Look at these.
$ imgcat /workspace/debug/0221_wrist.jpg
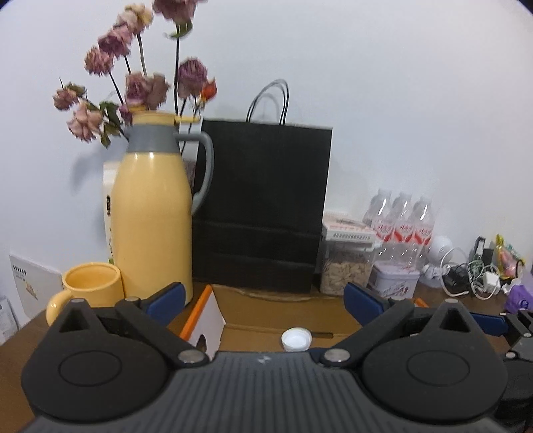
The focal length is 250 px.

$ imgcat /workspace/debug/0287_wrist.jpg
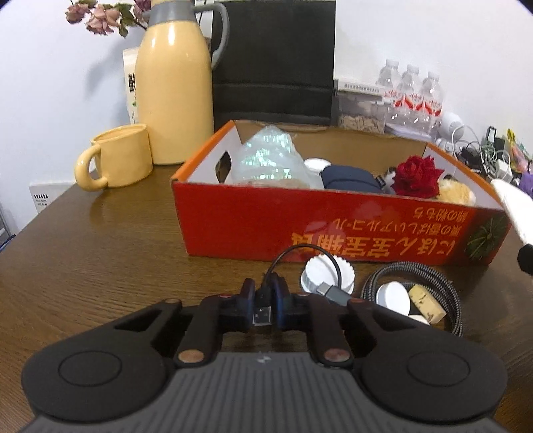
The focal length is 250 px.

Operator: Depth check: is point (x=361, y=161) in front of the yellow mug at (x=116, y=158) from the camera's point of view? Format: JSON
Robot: {"result": false}
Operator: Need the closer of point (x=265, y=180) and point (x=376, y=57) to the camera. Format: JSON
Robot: {"result": "point (x=265, y=180)"}
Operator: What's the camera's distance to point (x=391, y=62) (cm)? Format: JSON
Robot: {"result_cm": 45.1}
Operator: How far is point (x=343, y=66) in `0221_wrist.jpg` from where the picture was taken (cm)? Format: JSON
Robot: {"result_cm": 49.6}
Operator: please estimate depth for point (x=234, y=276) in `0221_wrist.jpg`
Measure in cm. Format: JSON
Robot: {"result_cm": 49.4}
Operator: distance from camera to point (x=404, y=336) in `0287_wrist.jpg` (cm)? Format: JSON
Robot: {"result_cm": 6.1}
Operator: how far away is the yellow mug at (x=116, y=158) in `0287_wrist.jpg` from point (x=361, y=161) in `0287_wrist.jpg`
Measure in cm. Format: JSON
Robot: {"result_cm": 37.4}
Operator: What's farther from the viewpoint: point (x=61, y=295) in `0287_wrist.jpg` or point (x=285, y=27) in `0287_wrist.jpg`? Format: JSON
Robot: {"result": "point (x=285, y=27) in `0287_wrist.jpg`"}
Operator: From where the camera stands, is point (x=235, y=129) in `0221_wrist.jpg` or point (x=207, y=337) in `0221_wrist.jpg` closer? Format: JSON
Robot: {"result": "point (x=207, y=337) in `0221_wrist.jpg`"}
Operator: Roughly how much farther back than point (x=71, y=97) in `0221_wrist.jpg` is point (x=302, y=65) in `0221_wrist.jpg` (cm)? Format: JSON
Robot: {"result_cm": 13.7}
